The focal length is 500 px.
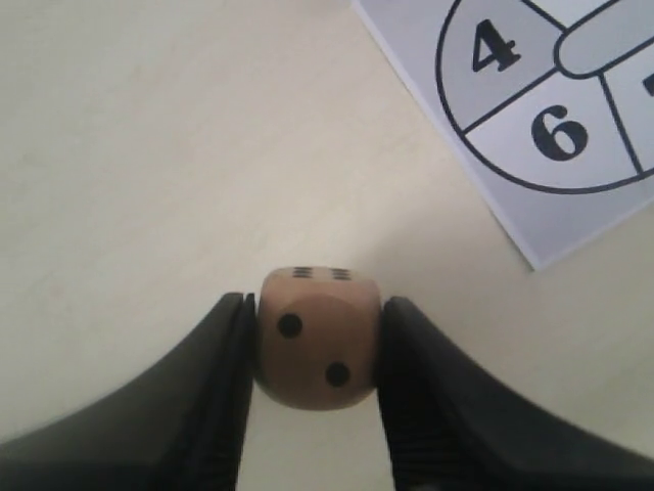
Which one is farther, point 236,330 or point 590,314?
point 590,314

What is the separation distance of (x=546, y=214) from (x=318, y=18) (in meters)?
0.133

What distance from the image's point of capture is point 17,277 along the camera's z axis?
26.1 centimetres

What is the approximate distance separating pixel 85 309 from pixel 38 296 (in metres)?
0.027

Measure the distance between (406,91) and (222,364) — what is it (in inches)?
6.70

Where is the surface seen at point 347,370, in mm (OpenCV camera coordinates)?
(5, 33, 111)

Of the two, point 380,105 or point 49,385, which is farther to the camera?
point 49,385

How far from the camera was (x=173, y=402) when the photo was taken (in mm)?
70

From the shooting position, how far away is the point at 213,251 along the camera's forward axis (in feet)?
0.790

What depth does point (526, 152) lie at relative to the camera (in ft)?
0.705

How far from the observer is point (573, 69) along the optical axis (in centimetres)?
21.2

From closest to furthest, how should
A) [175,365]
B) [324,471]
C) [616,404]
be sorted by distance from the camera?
[175,365], [616,404], [324,471]

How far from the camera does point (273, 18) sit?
0.237 metres

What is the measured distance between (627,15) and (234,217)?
0.620 ft

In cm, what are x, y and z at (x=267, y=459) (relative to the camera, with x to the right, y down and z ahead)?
(-2.7, 10.9, 23.4)

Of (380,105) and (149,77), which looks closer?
(380,105)

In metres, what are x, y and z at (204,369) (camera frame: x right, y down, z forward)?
(-0.019, 0.024, 0.081)

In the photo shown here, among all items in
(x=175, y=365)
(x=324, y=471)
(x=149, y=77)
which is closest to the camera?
(x=175, y=365)

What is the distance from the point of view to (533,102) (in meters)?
0.215

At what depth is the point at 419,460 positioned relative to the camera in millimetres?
84

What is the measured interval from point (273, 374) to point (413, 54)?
0.164 m

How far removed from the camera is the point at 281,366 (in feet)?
0.365

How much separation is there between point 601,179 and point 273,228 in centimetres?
14.2
